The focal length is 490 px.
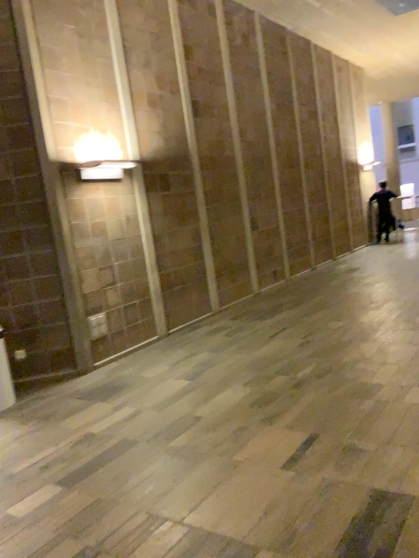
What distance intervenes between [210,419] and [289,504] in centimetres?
119

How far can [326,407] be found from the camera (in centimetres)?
341

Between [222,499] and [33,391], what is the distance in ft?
9.20

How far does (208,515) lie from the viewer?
2406 mm

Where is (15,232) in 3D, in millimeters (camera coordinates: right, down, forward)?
(-1882, -447, 4741)

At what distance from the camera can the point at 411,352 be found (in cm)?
426

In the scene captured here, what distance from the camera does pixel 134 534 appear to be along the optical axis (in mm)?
2342

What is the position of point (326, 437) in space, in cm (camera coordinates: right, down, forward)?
(71, 97, 300)

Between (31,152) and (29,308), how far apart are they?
1.53 metres

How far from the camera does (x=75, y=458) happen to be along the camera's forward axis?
10.6ft

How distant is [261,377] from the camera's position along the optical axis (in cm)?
423

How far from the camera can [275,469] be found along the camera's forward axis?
273cm

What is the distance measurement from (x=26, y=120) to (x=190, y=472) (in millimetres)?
3654

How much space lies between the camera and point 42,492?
2.85 m

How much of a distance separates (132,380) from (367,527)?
2850mm

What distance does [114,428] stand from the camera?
142 inches

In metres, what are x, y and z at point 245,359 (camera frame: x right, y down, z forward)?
(0.35, 0.79, 4.80)

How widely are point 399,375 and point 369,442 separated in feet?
3.55
